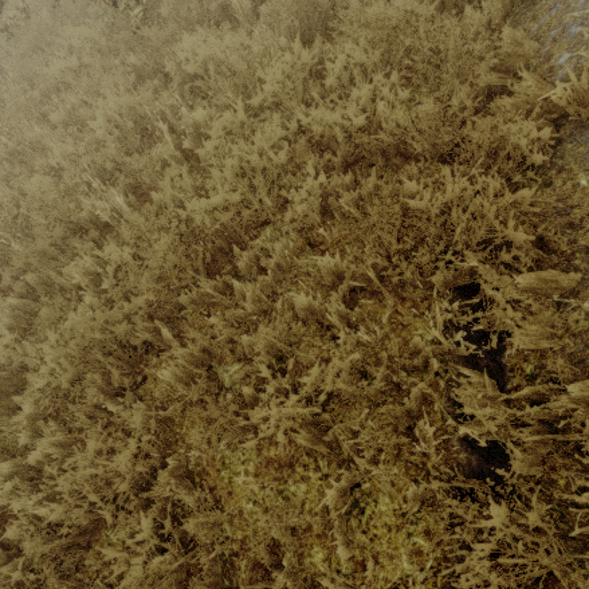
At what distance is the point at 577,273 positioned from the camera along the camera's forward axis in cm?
266

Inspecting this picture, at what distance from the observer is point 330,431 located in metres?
2.70

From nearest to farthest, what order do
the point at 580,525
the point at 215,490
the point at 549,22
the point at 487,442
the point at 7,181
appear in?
the point at 580,525 < the point at 487,442 < the point at 215,490 < the point at 549,22 < the point at 7,181

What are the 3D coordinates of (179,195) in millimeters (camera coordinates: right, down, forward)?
(-1058, -894, 3802)

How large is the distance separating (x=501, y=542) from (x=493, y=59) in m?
3.09

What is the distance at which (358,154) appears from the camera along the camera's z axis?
3.81 meters

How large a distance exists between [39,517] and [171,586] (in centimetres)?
133

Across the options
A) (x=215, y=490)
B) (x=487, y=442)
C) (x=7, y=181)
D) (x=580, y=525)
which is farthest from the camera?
(x=7, y=181)

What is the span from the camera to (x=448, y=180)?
274 centimetres

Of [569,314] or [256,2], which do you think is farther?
[256,2]

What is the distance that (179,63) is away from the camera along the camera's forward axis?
4.81 metres

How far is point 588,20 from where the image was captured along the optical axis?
125 inches

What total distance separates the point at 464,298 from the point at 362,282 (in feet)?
2.22

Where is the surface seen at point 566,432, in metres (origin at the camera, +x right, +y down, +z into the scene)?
(1.42, 0.74, 2.45)

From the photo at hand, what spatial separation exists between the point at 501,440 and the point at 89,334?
2.75 metres

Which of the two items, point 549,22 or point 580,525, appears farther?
point 549,22

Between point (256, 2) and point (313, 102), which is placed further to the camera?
point (256, 2)

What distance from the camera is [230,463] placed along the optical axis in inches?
118

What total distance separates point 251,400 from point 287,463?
0.48 meters

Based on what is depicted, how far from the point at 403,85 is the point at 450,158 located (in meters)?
0.96

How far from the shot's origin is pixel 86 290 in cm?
401

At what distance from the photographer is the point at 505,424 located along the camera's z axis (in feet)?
8.31

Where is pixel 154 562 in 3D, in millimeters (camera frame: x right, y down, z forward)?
(-784, 1500, 2282)
